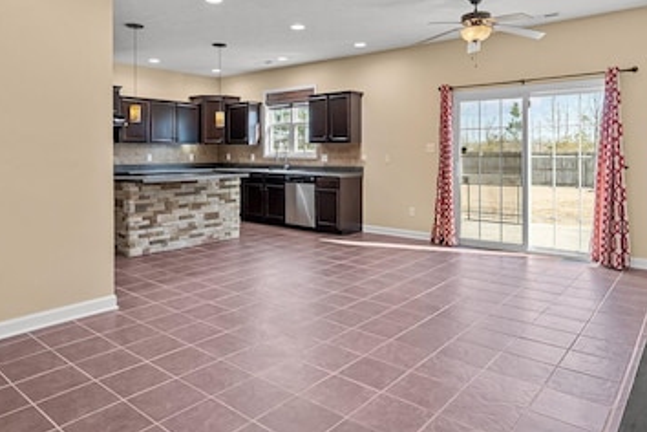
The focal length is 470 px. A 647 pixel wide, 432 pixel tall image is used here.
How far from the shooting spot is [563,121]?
5.71 m

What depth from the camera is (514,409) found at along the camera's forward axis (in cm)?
259

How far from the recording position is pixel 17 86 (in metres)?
3.04

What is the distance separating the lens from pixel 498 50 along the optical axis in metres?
5.93

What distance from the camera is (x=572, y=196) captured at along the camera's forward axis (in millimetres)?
5827

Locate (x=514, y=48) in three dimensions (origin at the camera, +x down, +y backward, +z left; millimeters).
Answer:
(-2123, -5824, -2376)

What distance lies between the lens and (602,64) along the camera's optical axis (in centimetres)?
529

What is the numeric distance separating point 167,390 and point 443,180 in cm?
480

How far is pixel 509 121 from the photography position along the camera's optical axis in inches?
239

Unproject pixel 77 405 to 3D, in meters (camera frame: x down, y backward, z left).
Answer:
(0.93, -2.48, 1.25)

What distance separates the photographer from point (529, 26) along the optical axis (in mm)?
5727

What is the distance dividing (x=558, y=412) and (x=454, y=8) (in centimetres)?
394

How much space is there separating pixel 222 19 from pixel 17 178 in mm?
3071

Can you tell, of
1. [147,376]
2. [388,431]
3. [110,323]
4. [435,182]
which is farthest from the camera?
[435,182]

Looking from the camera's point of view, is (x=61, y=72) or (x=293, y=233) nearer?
(x=61, y=72)

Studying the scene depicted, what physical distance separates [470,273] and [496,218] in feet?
5.05

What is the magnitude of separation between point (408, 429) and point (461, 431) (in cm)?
24

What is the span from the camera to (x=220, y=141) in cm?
907

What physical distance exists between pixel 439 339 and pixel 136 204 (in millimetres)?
3931

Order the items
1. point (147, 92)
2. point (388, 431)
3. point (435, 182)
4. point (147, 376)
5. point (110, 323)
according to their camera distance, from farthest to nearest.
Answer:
point (147, 92) > point (435, 182) > point (110, 323) > point (147, 376) > point (388, 431)

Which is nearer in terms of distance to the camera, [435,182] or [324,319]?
[324,319]

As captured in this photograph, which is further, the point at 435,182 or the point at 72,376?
the point at 435,182

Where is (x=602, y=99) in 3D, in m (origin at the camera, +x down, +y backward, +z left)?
(-1.35, -5.40, -3.13)
